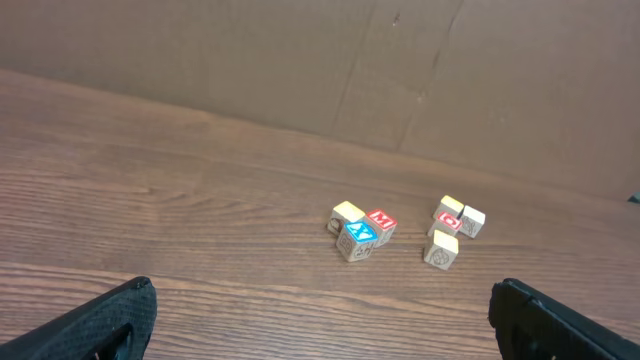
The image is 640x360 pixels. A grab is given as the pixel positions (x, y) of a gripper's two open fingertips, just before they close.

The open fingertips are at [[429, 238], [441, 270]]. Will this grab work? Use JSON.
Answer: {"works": true}

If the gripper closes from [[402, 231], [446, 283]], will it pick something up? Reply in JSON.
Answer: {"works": false, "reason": "slips"}

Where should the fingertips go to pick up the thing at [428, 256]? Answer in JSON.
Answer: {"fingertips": [[416, 244], [457, 263]]}

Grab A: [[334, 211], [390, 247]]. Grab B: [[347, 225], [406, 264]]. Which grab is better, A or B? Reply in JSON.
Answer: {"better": "A", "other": "finger_hits_object"}

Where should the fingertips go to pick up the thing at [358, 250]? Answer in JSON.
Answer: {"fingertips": [[329, 213], [382, 253]]}

